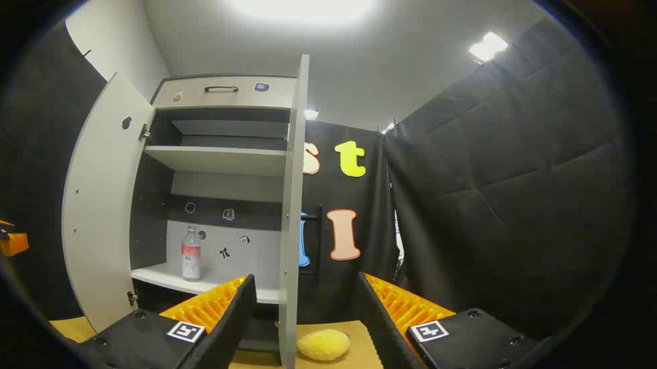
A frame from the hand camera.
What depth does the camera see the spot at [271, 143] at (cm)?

approximately 92.0 centimeters

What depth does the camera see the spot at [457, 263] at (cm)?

approximately 69.8 centimeters

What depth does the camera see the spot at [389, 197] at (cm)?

approximately 121.2 centimeters

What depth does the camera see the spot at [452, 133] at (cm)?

approximately 84.0 centimeters

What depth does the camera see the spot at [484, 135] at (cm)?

approximately 66.7 centimeters

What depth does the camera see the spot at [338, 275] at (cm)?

approximately 98.7 centimeters

